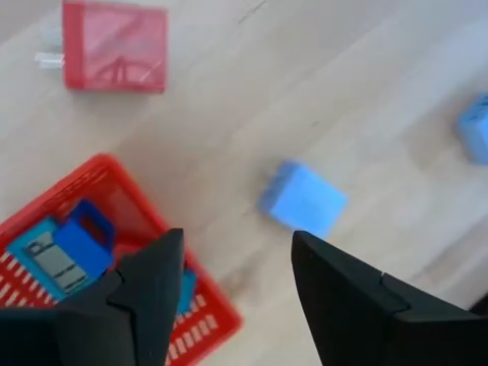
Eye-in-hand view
How wide is the lavender block at (303, 197) from the gripper's point of view? -> 6.1 centimeters
Work out how far the red block at (114, 45) is from the camera's viewpoint. -> 17.8 centimeters
What's the depth to the lavender block at (303, 197)? -> 25.7 centimeters
